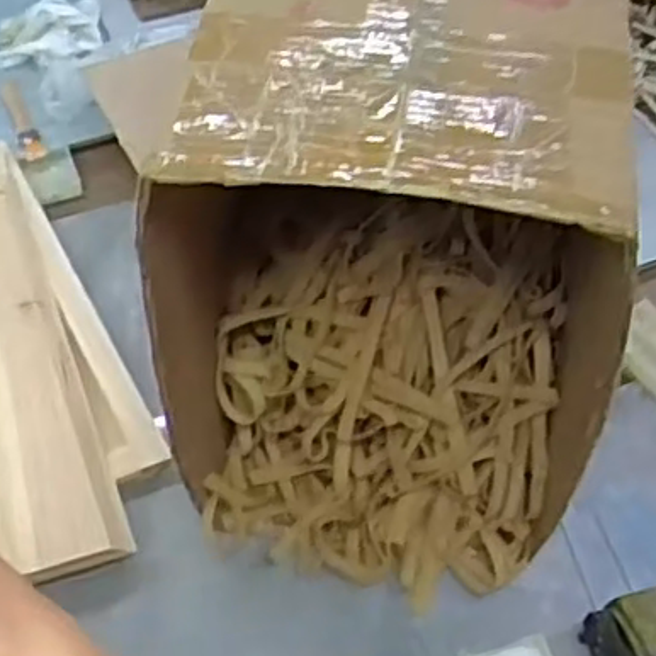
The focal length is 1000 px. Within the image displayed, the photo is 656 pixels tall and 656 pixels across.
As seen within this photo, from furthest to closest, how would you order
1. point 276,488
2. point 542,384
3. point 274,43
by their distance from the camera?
1. point 276,488
2. point 542,384
3. point 274,43

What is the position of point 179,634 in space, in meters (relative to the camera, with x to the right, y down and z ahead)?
(-0.107, 0.221, 0.721)

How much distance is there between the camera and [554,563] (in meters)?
0.761

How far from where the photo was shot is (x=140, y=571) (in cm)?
76.2

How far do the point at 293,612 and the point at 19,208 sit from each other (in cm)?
48.5

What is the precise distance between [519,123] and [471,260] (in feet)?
0.717

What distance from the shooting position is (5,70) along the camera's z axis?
1.139m

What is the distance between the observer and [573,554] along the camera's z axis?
2.548ft

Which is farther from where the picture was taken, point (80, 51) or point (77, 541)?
point (80, 51)

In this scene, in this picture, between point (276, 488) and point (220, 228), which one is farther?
point (276, 488)

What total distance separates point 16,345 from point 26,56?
431mm

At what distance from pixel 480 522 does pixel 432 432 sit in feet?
0.264

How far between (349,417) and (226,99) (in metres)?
0.288

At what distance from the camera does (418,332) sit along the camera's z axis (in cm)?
71.9

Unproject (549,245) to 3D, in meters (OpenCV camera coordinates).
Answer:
(0.161, -0.060, 0.727)

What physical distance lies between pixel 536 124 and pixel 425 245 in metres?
0.206

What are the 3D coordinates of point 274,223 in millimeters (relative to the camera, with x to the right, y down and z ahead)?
(-41, -79, 755)

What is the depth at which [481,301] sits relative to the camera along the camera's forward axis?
0.704 m

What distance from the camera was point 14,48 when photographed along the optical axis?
114.6 cm

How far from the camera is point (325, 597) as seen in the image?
0.749 metres

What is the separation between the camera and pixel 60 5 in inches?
45.62

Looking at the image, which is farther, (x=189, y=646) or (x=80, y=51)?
(x=80, y=51)

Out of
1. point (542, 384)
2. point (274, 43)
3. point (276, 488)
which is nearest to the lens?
point (274, 43)
